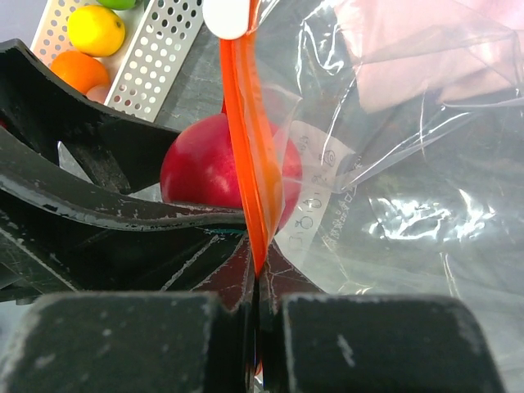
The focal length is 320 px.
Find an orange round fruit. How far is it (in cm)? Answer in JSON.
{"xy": [77, 69], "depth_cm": 43.7}
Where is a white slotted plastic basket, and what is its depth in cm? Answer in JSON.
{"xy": [160, 33], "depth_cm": 37.9}
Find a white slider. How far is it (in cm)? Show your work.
Pixel: (226, 16)
Edge pixels: (204, 20), (248, 20)
Span in pixels = 248 - 204 = 44 px
Physical span: about 1.3 cm
Depth = focal length * physical span / span in pixels = 320 * 1.3 / 44 = 9.5 cm
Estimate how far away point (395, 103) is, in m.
0.288
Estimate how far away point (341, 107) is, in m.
0.315
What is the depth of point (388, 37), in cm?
28.9
